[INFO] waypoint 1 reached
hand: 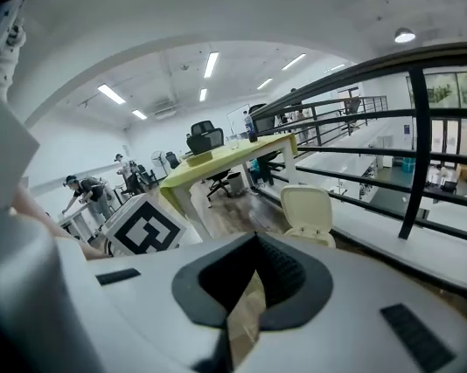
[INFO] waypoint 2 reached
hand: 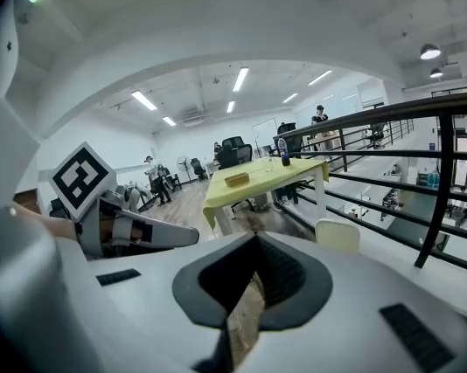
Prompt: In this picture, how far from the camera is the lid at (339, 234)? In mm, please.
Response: Its depth is about 415 mm.

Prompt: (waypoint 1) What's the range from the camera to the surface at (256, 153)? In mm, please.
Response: Maybe 723 mm.

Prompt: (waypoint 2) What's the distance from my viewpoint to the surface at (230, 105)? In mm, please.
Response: Around 4722 mm.

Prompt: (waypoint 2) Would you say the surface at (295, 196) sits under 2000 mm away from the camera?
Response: yes

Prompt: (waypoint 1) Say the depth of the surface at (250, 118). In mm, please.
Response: It's 844 mm away.

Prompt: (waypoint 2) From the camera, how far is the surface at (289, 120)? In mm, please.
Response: About 4984 mm.

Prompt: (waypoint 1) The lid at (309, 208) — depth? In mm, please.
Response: Maybe 425 mm.

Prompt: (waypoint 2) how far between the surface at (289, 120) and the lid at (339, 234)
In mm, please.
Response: ~5879 mm

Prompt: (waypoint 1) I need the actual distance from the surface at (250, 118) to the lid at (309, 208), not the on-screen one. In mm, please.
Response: Looks like 719 mm.

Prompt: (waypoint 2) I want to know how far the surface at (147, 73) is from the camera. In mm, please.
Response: I'd say 1105 mm.

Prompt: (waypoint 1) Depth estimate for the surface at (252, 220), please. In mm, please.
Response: About 1345 mm.

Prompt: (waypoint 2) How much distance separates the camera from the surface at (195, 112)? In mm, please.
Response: 5151 mm or so.

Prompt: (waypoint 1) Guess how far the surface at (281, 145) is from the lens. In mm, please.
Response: It's roughly 762 mm from the lens.

